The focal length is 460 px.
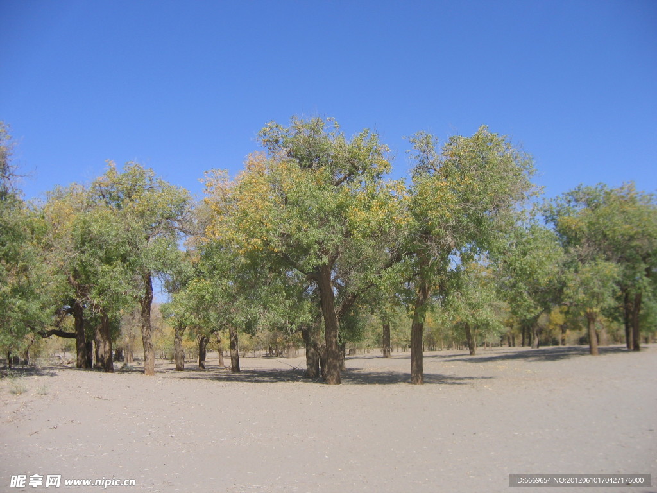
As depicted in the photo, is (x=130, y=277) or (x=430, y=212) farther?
(x=130, y=277)

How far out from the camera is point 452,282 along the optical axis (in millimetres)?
16031

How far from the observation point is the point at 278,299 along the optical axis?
1641 centimetres

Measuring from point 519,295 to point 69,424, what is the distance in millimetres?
15948

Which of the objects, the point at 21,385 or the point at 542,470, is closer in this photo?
the point at 542,470

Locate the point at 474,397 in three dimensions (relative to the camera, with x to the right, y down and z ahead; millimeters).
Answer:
(4464, 4601, 14086)

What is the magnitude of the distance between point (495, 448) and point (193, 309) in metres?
13.9

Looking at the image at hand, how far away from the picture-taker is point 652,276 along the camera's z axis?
1136 inches

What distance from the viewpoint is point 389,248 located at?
55.0 ft

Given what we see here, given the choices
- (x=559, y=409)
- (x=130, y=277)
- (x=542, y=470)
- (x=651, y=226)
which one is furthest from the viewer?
(x=651, y=226)

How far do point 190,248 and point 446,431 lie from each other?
1742 cm

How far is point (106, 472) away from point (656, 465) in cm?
791

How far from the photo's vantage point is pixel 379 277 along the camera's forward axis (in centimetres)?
1628

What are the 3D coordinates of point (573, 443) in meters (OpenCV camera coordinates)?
(4.21, 3.40, 7.93)

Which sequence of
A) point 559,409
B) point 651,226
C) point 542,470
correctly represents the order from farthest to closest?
1. point 651,226
2. point 559,409
3. point 542,470

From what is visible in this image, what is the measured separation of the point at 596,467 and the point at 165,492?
5957 millimetres

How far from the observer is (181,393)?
1485 cm

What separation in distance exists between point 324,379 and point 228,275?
6085 millimetres

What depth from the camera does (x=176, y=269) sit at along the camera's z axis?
70.8ft

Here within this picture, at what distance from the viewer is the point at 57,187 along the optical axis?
23.4 meters

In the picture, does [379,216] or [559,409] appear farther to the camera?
[379,216]

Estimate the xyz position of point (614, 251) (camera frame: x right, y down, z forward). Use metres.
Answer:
(16.97, 0.32, 27.28)

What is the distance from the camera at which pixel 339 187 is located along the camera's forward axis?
57.1 feet
